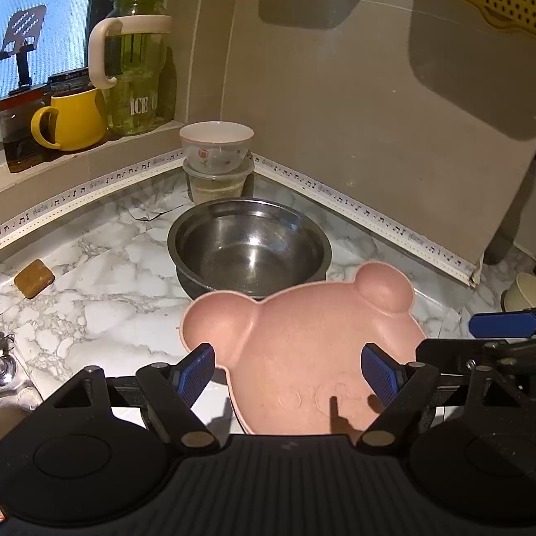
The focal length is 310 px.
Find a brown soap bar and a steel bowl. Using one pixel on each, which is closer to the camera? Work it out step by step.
Brown soap bar: at (34, 278), depth ≈ 29.8 cm
Steel bowl: at (248, 247), depth ≈ 43.1 cm
Depths: 29.8 < 43.1
Closer to the camera: brown soap bar
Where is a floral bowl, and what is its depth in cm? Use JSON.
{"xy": [215, 144], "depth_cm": 38.9}
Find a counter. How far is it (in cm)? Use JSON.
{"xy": [106, 288], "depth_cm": 33.2}
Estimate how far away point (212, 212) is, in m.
0.41
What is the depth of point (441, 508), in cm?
3.6
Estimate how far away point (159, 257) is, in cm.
38.9
